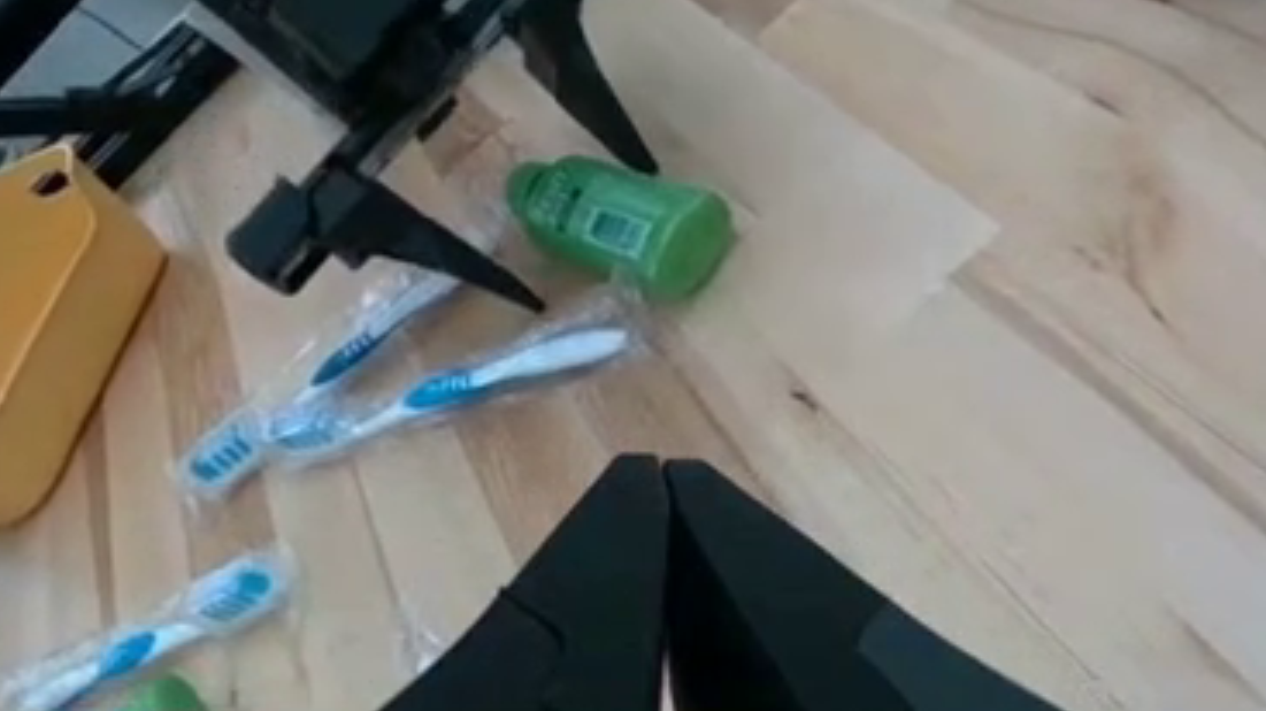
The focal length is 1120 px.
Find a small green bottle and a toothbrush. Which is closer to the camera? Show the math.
Small green bottle: pixel (629, 222), depth ~ 36.8 cm
Toothbrush: pixel (315, 433), depth ~ 43.9 cm
Comparison: 36.8 < 43.9
Answer: small green bottle
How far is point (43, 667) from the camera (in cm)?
47.7
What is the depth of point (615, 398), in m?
0.366
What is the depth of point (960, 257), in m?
0.314
